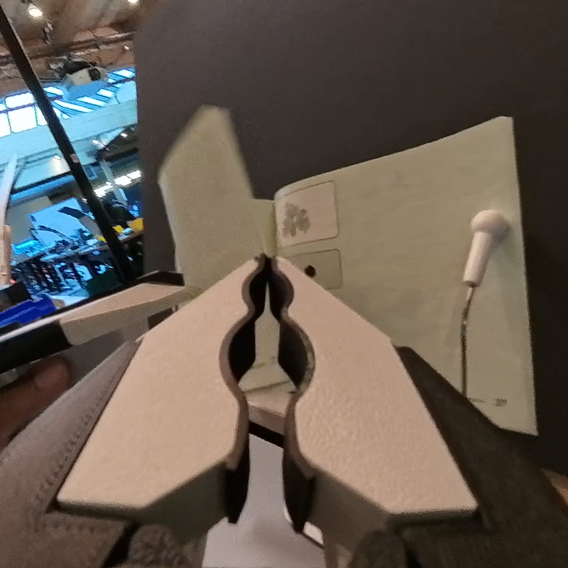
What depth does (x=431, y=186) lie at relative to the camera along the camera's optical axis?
166mm

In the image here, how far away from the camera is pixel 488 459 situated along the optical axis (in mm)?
71

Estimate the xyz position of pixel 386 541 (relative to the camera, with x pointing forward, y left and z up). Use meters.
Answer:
(0.059, -0.014, -0.034)

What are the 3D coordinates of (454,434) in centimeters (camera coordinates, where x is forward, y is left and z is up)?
(7.5, -2.9, -2.5)

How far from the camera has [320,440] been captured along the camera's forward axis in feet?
0.240

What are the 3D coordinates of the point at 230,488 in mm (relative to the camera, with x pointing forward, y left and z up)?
(70, 9, -33)

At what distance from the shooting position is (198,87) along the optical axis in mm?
308

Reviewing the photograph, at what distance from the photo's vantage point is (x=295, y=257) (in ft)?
0.745

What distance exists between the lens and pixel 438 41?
0.528 ft

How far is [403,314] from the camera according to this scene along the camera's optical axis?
177mm

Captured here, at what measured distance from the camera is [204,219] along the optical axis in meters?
0.224

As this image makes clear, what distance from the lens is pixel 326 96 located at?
207mm
